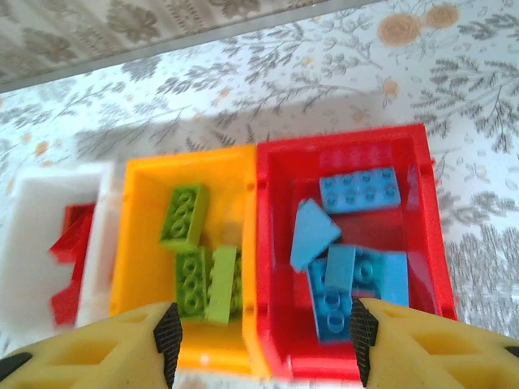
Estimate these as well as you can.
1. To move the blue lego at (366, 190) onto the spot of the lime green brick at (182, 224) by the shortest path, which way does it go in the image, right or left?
Left.
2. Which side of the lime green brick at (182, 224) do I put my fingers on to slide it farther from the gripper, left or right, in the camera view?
Right.
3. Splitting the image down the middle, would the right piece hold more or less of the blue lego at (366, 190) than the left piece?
More.
